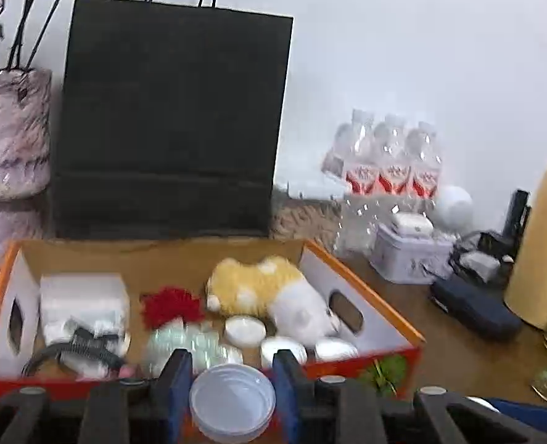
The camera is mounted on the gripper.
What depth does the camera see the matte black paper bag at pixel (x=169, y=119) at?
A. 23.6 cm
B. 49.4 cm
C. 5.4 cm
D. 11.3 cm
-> B
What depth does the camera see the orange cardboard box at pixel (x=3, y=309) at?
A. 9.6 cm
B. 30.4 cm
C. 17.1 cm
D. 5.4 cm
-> B
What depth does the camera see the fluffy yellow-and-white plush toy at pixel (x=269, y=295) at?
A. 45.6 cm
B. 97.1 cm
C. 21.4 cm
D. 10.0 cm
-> A
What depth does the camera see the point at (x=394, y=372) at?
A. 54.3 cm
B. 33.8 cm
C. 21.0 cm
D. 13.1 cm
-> B
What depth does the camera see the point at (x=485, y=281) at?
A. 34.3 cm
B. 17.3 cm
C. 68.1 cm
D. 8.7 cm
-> C
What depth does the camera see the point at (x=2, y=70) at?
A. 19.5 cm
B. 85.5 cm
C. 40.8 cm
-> C
